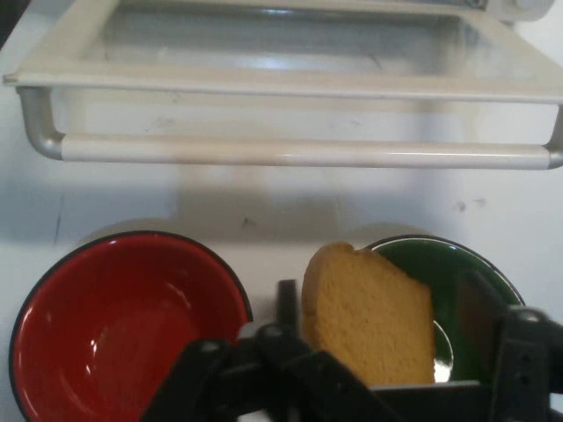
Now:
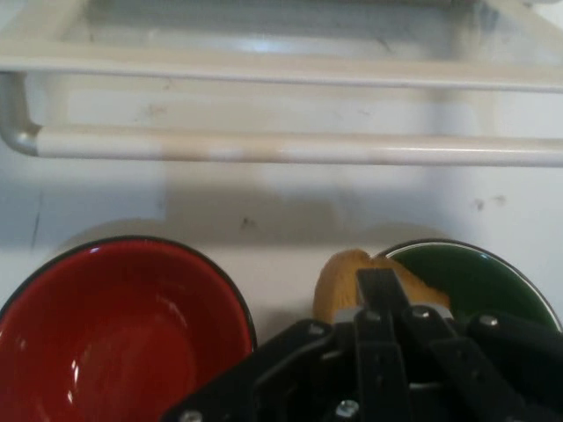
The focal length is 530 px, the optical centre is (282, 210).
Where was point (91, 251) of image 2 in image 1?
[110, 243]
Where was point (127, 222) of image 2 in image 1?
[139, 221]
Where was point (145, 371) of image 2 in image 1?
[155, 351]
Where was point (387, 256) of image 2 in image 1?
[372, 249]
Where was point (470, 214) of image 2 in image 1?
[452, 214]
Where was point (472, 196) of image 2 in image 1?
[455, 198]
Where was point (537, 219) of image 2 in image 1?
[515, 219]
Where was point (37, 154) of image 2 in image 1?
[61, 158]
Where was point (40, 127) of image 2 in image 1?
[64, 134]
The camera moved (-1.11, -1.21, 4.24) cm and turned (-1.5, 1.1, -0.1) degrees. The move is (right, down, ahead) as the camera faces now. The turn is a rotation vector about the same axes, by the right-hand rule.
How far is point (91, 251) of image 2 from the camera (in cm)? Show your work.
Same point in image 1: (110, 243)
Lens distortion: small
Without the rotation = (110, 243) rotated by (1.5, -1.1, 0.1) degrees = (99, 229)
Shift in y = 229 - 251 = -22 px
Pixels from centre = 229 - 210 = 19 px
Depth = (focal length · move down - pixels from centre · move ahead) / shift = (530 · (-1.21) - 19 · 4.24) / (-22) = (-641.3 - 80.56) / (-22) = -721.86 / (-22) = 32.8 cm
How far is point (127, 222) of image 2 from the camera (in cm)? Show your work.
Same point in image 1: (139, 221)
Lens distortion: small
Without the rotation = (139, 221) rotated by (1.5, -1.1, 0.1) degrees = (128, 207)
Shift in y = 207 - 222 = -15 px
Pixels from centre = 207 - 210 = -3 px
Depth = (focal length · move down - pixels from centre · move ahead) / shift = (530 · (-1.21) - (-3) · 4.24) / (-15) = (-641.3 - (-12.72)) / (-15) = -628.58 / (-15) = 41.9 cm
